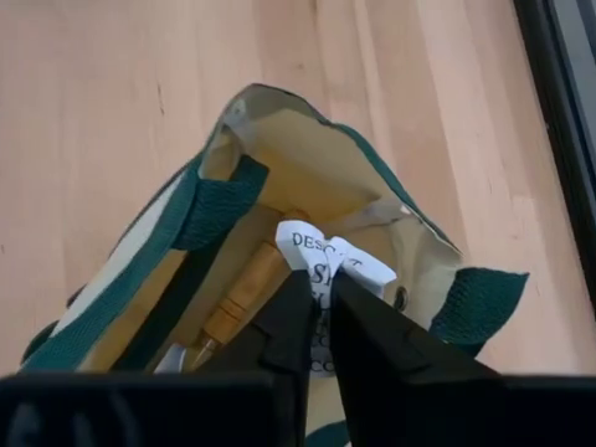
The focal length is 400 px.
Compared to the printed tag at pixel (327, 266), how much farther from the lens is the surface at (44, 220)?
138 mm.
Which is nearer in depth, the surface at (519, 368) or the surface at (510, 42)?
The surface at (519, 368).
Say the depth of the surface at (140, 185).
260 mm.
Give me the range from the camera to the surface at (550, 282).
319 mm.
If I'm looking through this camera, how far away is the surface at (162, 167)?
266 mm.
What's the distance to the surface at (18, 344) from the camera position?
227 mm.
